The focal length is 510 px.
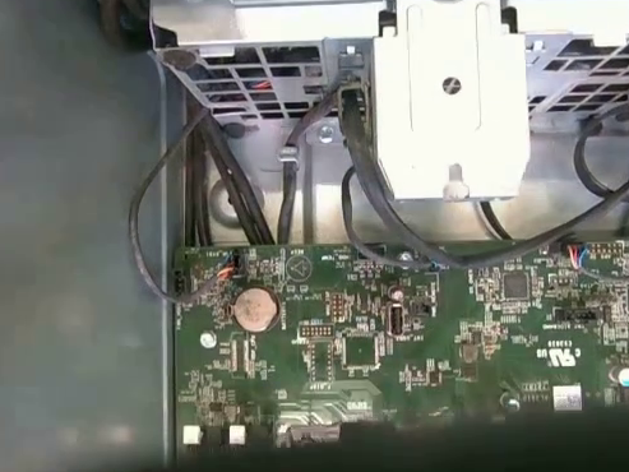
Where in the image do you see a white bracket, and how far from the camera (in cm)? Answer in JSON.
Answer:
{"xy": [449, 102], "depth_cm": 16.0}

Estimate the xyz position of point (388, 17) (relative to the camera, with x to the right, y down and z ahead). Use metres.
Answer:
(0.024, -0.072, 0.166)

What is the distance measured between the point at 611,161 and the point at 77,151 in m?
0.240

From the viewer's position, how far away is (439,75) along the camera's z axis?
0.527 feet

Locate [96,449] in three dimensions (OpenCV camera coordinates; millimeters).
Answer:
(-73, 71, 170)

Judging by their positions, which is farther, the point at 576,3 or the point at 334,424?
the point at 334,424

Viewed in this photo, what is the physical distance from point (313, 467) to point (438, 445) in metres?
0.059

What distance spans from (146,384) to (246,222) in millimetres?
88

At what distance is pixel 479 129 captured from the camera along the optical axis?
15.8cm

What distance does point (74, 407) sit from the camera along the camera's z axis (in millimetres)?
154

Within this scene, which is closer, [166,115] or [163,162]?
[163,162]

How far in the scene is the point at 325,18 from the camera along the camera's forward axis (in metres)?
0.166

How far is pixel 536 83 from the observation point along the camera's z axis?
205mm

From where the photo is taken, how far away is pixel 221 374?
0.789 ft

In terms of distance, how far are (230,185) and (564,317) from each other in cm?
17.2

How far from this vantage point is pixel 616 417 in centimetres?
22.5

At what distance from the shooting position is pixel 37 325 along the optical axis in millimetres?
134

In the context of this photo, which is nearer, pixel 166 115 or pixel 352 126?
pixel 352 126
